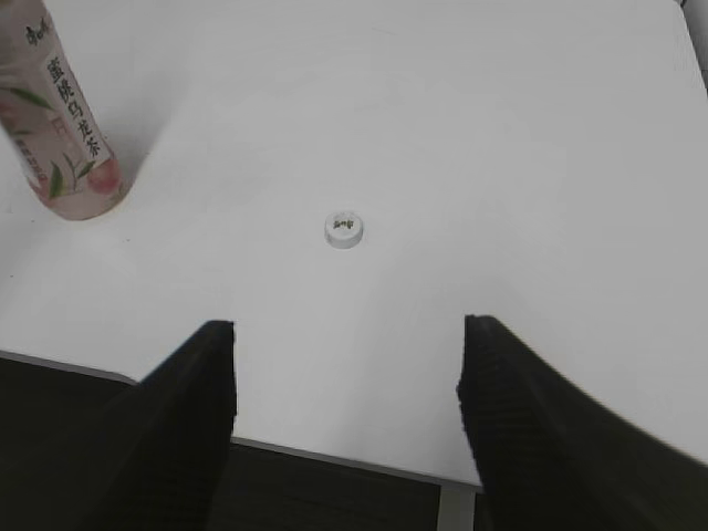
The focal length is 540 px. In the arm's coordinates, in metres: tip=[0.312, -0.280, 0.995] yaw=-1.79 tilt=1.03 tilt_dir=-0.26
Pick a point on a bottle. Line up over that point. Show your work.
Bottle: pixel (55, 123)
Where the gripper would land: (320, 520)
Offset right in the picture ~ -0.184 m
Offset up in the picture ~ 0.233 m
Picture right, in the arm's axes = (cos(yaw), sin(yaw)) = (cos(-1.79), sin(-1.79)) = (-0.217, -0.976)
Picture up, in the arm's axes = (-sin(yaw), cos(yaw)) = (0.976, -0.217)
Move = offset right * picture right + offset up * picture up = -0.184 * (-0.217, -0.976) + 0.233 * (0.976, -0.217) = (0.267, 0.129) m
Goal = tip + move = (0.312, -0.280) + (0.267, 0.129) = (0.579, -0.151) m
Distance to move = sqrt(0.267**2 + 0.129**2) = 0.297 m
Lined up before moving (within 0.02 m)? 0.297 >= 0.02, so no
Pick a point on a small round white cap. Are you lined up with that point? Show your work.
Small round white cap: pixel (345, 231)
Where the gripper would land: (320, 520)
Offset right in the picture ~ 0.015 m
Offset up in the picture ~ 0.198 m
Picture right, in the arm's axes = (cos(yaw), sin(yaw)) = (cos(-1.79), sin(-1.79)) = (-0.217, -0.976)
Picture up, in the arm's axes = (-sin(yaw), cos(yaw)) = (0.976, -0.217)
Move = offset right * picture right + offset up * picture up = 0.015 * (-0.217, -0.976) + 0.198 * (0.976, -0.217) = (0.190, -0.058) m
Goal = tip + move = (0.312, -0.280) + (0.190, -0.058) = (0.502, -0.338) m
Distance to move = sqrt(0.190**2 + (-0.058)**2) = 0.199 m
Lined up (within 0.02 m)? 0.199 >= 0.02, so no
